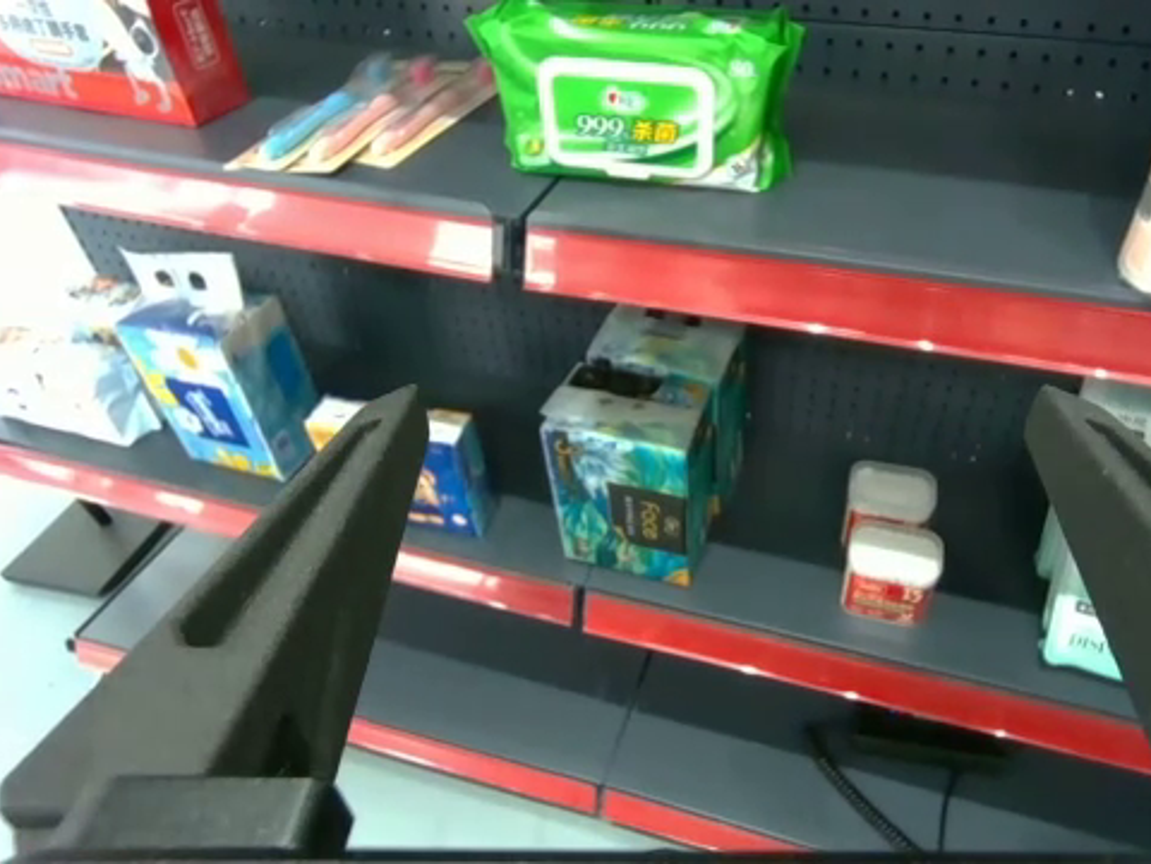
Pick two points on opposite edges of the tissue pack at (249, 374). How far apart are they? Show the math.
Real span ≈ 15.3 cm
Edges: (167, 416), (298, 351)
Span in pixels = sqrt((298 - 167)^2 + (416 - 351)^2) = 146 px
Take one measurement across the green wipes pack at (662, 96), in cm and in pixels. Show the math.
Real span ≈ 18.4 cm
Edges: (499, 90), (779, 101)
Span in pixels = sqrt((779 - 499)^2 + (101 - 90)^2) = 280 px
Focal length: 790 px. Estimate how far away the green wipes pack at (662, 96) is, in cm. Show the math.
Distance = focal length * real span / span in pixels = 790 * 18.4 / 280 = 51.9 cm
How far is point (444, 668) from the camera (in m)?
1.067
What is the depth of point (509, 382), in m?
0.970
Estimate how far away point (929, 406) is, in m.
0.853
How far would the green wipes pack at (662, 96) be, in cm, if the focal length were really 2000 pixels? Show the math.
Distance = focal length * real span / span in pixels = 2000 * 18.4 / 280 = 131.4 cm
